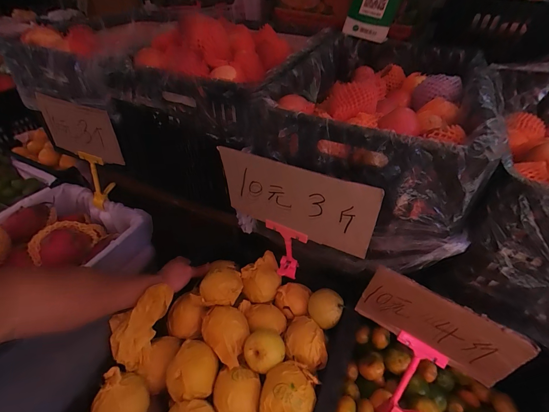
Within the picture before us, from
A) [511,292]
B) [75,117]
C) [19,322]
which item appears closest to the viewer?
[19,322]

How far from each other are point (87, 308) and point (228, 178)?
288 millimetres

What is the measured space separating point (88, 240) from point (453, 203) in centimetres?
81.4

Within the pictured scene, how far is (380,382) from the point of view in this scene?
0.588 meters

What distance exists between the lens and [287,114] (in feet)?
1.327

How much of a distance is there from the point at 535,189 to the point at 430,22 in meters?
0.675

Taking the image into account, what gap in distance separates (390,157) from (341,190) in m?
0.075

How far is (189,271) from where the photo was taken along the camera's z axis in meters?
0.594

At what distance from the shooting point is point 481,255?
16.73 inches

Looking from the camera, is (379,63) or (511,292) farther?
(379,63)

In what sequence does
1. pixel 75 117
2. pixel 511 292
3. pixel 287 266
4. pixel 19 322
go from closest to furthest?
1. pixel 19 322
2. pixel 511 292
3. pixel 287 266
4. pixel 75 117

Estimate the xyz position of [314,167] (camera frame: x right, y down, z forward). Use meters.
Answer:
(0.060, -0.057, 0.426)

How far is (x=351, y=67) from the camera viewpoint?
749mm

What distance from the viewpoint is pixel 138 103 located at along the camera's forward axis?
0.538 m

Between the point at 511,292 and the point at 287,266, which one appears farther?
the point at 287,266

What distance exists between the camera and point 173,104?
54.0 centimetres

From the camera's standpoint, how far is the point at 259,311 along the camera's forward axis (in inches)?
22.66

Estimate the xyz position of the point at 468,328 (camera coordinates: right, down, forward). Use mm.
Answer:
(307, 194, 454)

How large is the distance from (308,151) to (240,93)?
14.2cm

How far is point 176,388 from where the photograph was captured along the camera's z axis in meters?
0.464

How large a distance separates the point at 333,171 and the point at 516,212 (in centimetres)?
23.1

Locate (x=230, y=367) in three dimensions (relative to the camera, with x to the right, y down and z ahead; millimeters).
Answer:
(-72, 268, 480)
